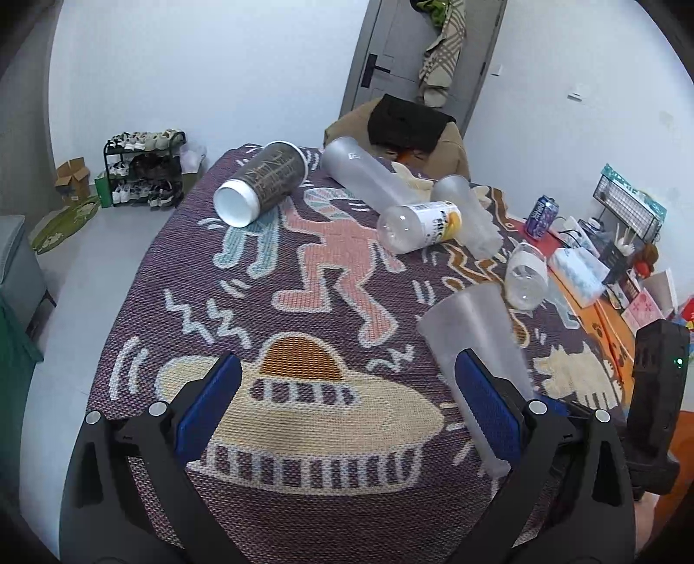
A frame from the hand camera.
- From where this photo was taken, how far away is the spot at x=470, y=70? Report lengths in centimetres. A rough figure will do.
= 125
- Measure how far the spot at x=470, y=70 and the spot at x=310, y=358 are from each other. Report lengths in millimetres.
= 1999
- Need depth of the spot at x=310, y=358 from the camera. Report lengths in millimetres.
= 215
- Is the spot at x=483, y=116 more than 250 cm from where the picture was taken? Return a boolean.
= false
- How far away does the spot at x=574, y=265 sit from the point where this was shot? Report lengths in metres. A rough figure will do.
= 0.41
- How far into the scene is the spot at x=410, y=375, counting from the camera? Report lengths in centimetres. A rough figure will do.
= 22
